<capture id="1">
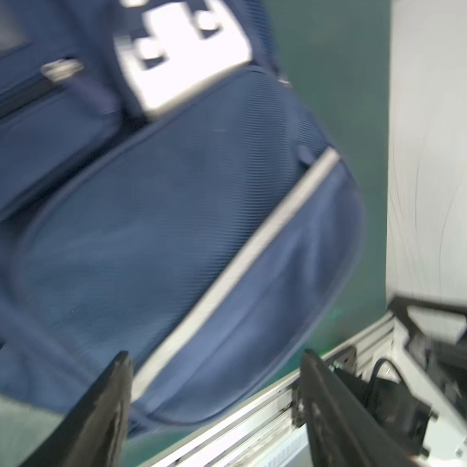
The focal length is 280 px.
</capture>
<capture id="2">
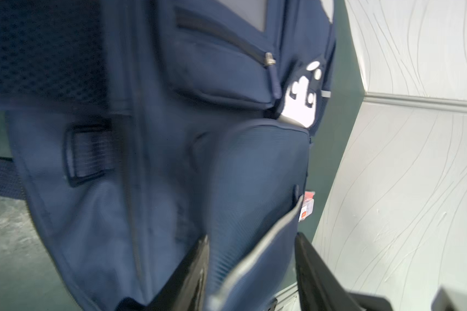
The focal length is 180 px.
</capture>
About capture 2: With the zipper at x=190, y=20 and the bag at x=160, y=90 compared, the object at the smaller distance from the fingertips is the bag.
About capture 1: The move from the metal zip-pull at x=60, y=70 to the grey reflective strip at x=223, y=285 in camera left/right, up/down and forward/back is 9.1 cm right, 11.7 cm down and 2.8 cm forward.
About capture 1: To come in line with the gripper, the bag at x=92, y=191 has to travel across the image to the right.
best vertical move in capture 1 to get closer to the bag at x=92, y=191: up
